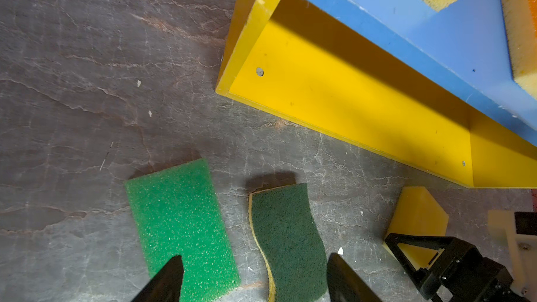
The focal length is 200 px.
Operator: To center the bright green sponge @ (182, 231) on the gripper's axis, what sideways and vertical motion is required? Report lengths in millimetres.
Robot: 61 left, 44 down
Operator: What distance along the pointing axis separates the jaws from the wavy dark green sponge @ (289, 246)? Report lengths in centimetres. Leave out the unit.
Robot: 7.5
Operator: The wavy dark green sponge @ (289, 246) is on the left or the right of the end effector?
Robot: right
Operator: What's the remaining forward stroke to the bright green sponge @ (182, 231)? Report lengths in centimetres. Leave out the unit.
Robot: 6.0
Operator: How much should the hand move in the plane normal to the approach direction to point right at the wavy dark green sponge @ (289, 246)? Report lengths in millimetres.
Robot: 34 right, 80 down
